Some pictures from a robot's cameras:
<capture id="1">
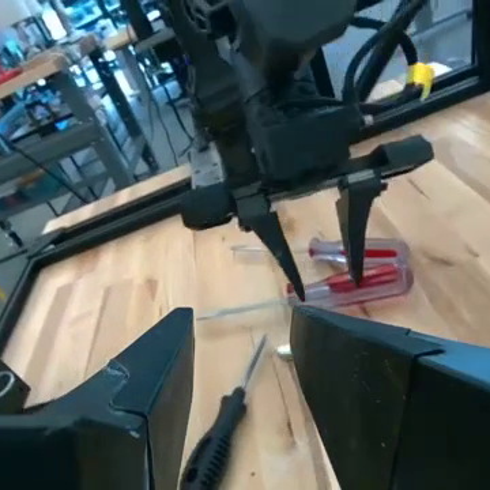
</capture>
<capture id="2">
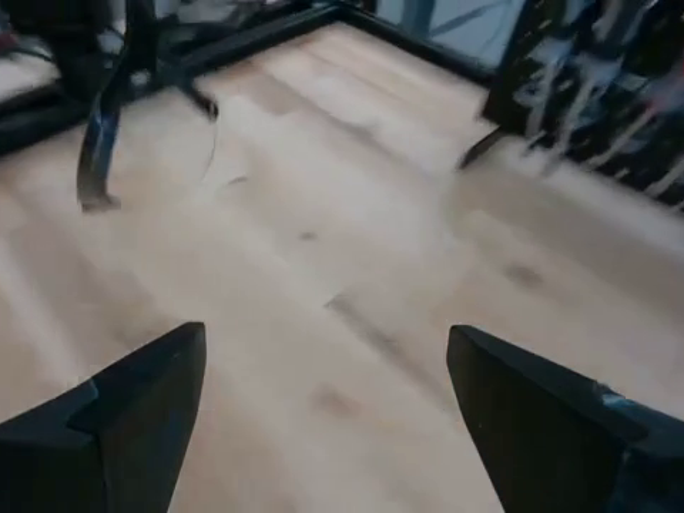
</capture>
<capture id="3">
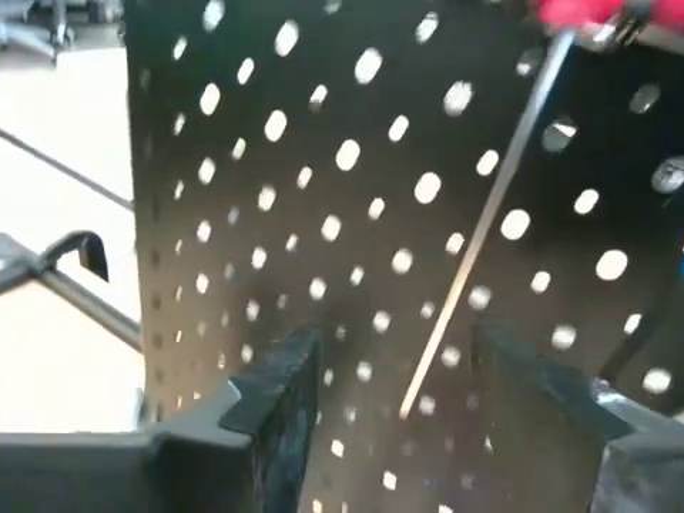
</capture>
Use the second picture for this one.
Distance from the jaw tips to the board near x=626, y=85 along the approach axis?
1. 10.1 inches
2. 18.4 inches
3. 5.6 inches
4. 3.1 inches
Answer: 1. 10.1 inches
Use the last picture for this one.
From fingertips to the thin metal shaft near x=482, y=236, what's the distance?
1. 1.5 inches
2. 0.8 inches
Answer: 1. 1.5 inches
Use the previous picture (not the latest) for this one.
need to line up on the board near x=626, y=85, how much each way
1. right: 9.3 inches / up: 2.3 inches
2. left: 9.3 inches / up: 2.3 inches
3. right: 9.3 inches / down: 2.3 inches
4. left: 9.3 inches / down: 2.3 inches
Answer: 1. right: 9.3 inches / up: 2.3 inches
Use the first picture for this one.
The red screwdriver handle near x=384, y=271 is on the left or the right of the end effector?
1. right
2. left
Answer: 1. right
